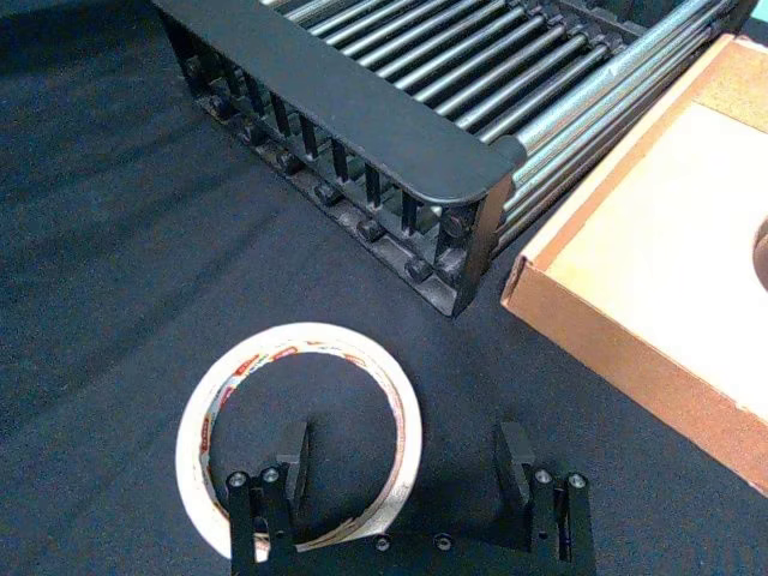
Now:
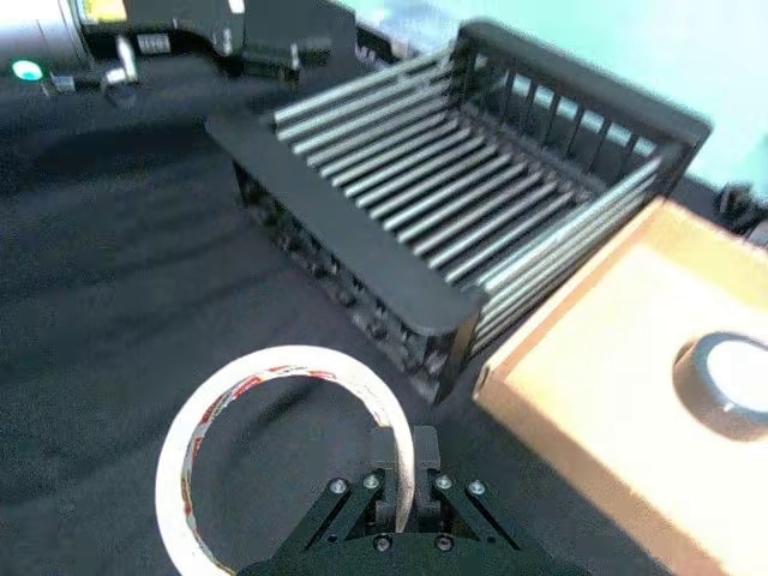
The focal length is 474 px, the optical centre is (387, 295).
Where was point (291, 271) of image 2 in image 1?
[256, 169]
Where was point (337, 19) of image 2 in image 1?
out of view
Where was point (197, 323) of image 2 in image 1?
[140, 241]
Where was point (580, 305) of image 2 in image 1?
[628, 182]
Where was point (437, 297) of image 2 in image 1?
[450, 150]
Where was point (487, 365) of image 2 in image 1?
[523, 255]
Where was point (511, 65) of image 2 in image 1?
out of view
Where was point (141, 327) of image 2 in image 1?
[68, 251]
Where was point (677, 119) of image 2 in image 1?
out of view
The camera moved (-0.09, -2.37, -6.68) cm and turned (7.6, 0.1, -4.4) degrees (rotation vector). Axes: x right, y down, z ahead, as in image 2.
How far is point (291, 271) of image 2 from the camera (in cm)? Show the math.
Match in image 1: (256, 169)
Lens distortion: small
Without the rotation = (256, 169) rotated by (-7.6, -0.1, 4.4) degrees = (266, 225)
Disparity in y = 225 - 271 = -46 px
Pixels from centre = 225 - 295 = -70 px
Depth = (focal length * move down - pixels from centre * move ahead) / disparity = (474 * (-2.37) - (-70) * (-6.68)) / (-46) = (-1123.38 - 467.6) / (-46) = -1590.98 / (-46) = 34.6 cm
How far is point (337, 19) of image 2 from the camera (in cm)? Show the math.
Match in image 1: out of view, so can't triangulate
Depth by eye ≈ 62.0 cm
